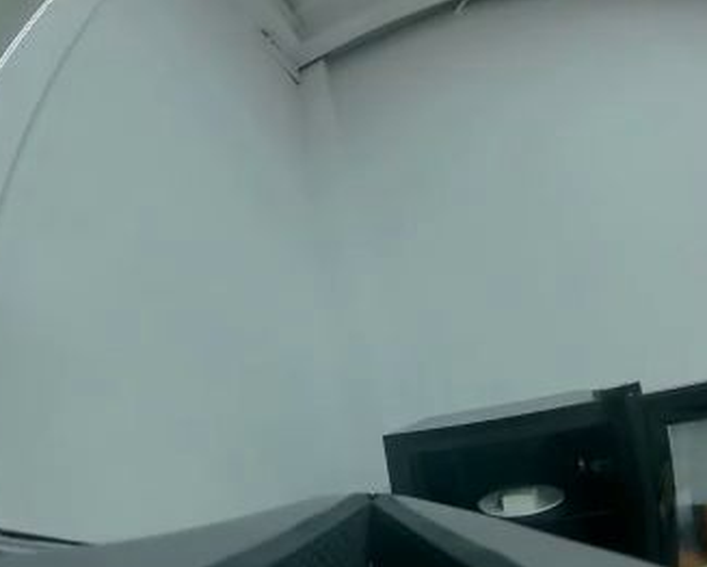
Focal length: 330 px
distance from camera to the dish at 519,500 (meters):
0.426
z offset the spot at pixel 476,107 from the spot at pixel 647,496 (meters):
0.867
the spot at pixel 370,83 range from camera (meters):
1.384
the spot at pixel 647,334 z distance from camera (meters):
0.675
the spot at pixel 647,334 distance from the dish at 519,500 (meters):
0.619
closer to viewer the spot at pixel 353,193 vs the spot at pixel 476,178:
spot at pixel 476,178
